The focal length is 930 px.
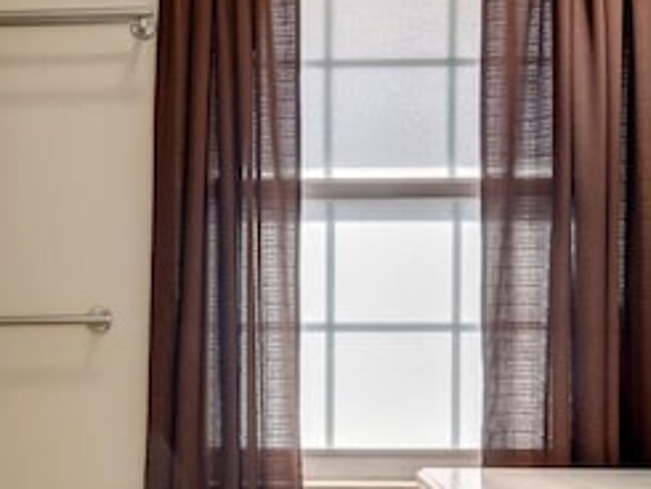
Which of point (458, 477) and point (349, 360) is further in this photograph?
point (349, 360)

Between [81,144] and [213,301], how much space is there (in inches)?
17.3

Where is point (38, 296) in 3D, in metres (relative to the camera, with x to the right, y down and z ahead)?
(-0.60, 0.11, 1.89)

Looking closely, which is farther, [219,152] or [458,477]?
[219,152]

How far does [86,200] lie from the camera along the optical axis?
192 centimetres

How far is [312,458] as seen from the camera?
1994 millimetres

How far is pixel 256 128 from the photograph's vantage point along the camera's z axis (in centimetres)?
189

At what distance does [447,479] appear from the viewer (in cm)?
155

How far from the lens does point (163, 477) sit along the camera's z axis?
1.83m

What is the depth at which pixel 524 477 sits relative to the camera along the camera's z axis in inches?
63.3

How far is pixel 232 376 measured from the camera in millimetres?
1840

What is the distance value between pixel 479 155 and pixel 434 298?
1.06ft

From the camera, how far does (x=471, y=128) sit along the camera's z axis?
2076mm

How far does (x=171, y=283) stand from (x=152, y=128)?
0.33m

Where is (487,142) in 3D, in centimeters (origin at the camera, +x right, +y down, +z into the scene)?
(31, -20, 194)

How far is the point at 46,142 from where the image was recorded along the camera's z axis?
1.91 metres

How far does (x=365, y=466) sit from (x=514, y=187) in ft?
2.15

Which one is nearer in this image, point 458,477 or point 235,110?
point 458,477

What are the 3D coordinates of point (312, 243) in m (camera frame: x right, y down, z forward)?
(-0.03, 0.00, 2.03)

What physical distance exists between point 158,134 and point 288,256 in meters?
0.36

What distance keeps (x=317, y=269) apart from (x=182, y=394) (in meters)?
0.42
